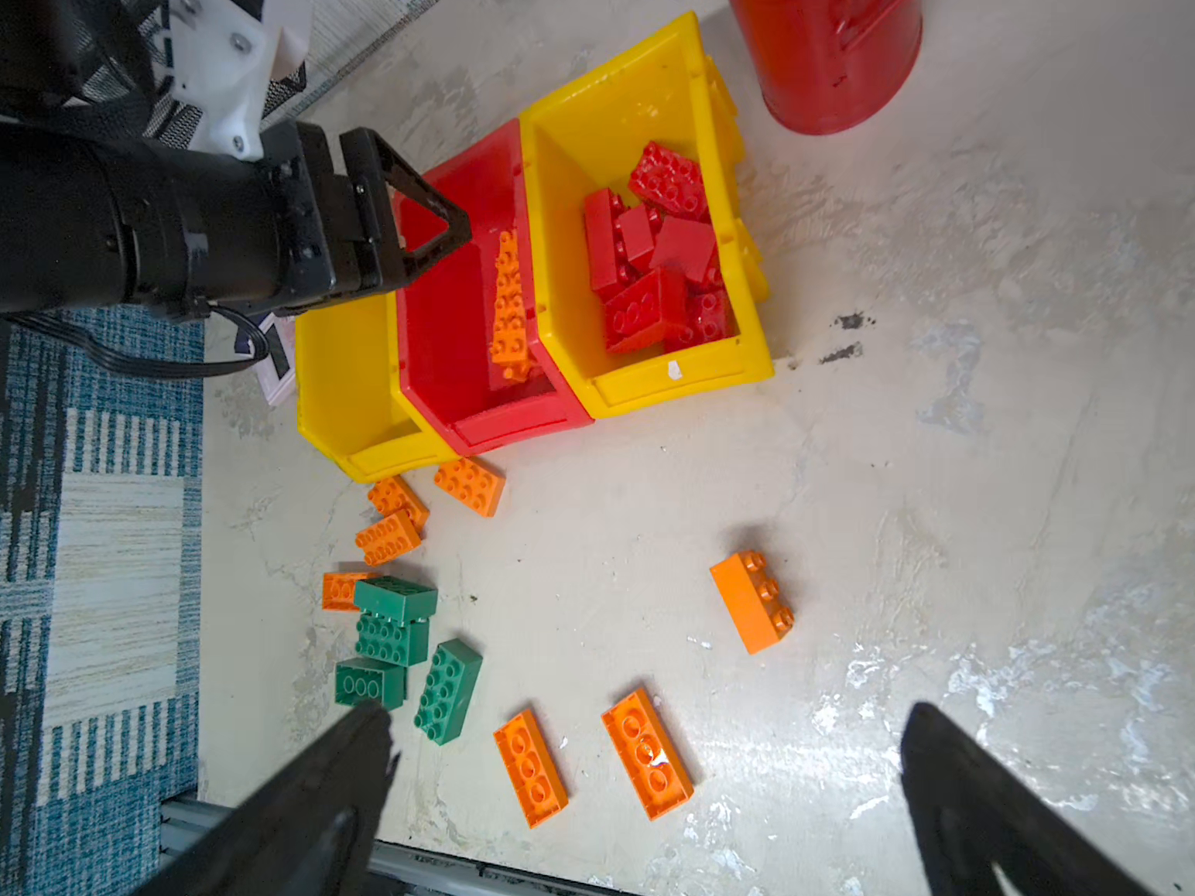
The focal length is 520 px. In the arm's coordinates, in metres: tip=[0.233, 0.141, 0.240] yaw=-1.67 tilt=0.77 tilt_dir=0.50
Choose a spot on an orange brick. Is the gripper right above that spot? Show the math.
Orange brick: at (523, 747)
Where the gripper would land: (837, 596)
Gap right in the picture ≈ -0.216 m
Gap up in the picture ≈ -0.108 m
Picture right, in the arm's axes = (cos(yaw), sin(yaw)) = (cos(-1.67), sin(-1.67)) = (-0.099, -0.995)
Picture up, in the arm's axes = (-sin(yaw), cos(yaw)) = (0.995, -0.099)
Move = gap right · picture right + gap up · picture up = -0.216 · (-0.099, -0.995) + (-0.108) · (0.995, -0.099) = (-0.086, 0.226) m
Target = tip + move = (0.233, 0.141) + (-0.086, 0.226) = (0.147, 0.367) m
Distance to move = √((-0.086)² + 0.226²) = 0.242 m
Lined up (within 0.02 m)? 0.242 ≥ 0.02, so no
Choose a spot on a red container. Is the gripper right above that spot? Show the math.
Red container: at (833, 40)
Where the gripper would land: (837, 596)
Gap right in the picture ≈ 0.023 m
Gap up in the picture ≈ 0.255 m
Picture right, in the arm's axes = (cos(yaw), sin(yaw)) = (cos(-1.67), sin(-1.67)) = (-0.099, -0.995)
Picture up, in the arm's axes = (-sin(yaw), cos(yaw)) = (0.995, -0.099)
Move = gap right · picture right + gap up · picture up = 0.023 · (-0.099, -0.995) + 0.255 · (0.995, -0.099) = (0.251, -0.048) m
Target = tip + move = (0.233, 0.141) + (0.251, -0.048) = (0.484, 0.093) m
Distance to move = √(0.251² + (-0.048)²) = 0.256 m
Lined up (within 0.02 m)? 0.256 ≥ 0.02, so no
